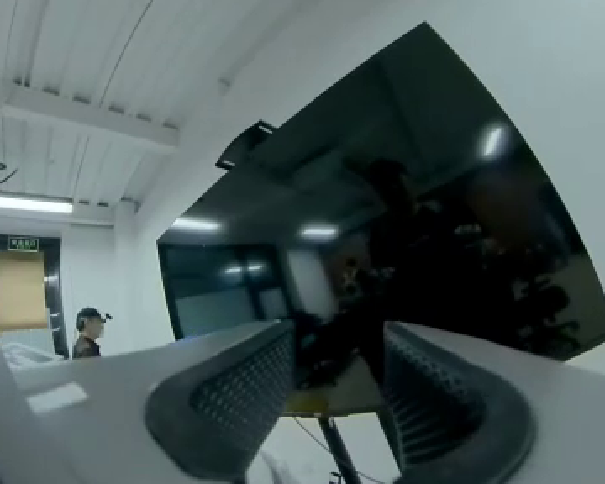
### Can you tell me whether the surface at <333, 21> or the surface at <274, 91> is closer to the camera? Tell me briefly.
The surface at <333, 21> is closer to the camera.

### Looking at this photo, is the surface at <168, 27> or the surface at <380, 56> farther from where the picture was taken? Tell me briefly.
The surface at <168, 27>, it's more distant.

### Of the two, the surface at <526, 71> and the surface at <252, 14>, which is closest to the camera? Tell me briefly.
The surface at <526, 71>, by the look of it.

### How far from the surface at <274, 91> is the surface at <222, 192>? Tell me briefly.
roughly 0.876 metres

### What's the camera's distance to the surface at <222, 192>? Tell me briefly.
Around 0.767 metres.

